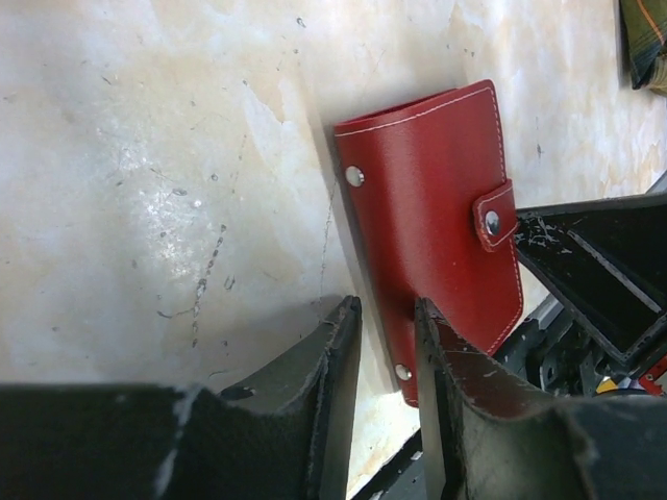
Prompt: Is the red card holder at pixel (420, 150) located at the right of the gripper, in this picture? (yes/no)
Response: yes

Prompt: How much reach is still needed along the approach axis to get level with the red card holder?
Response: 1.4 in

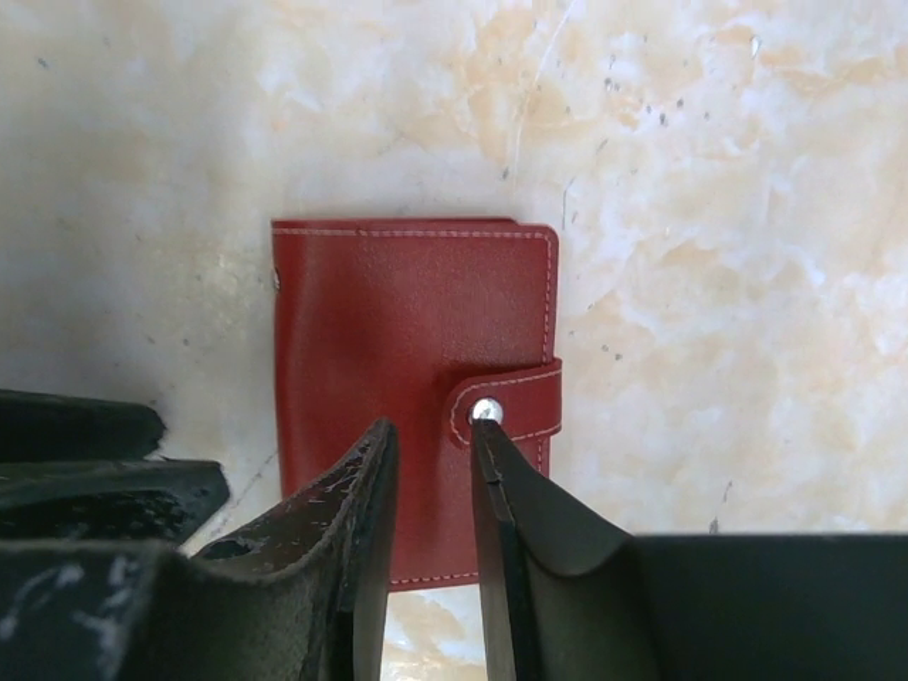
Prompt: How much reach is still needed along the approach axis to get level with the red card holder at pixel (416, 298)?
Response: 1.4 in

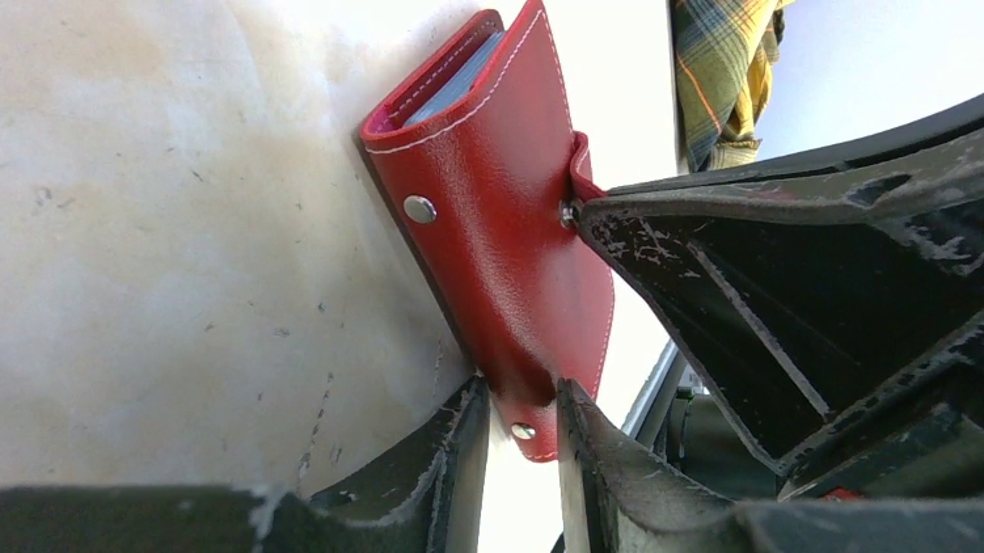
Prompt: How much reach is still needed along the approach axis to get level with the red card holder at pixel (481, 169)?
Response: 0.6 in

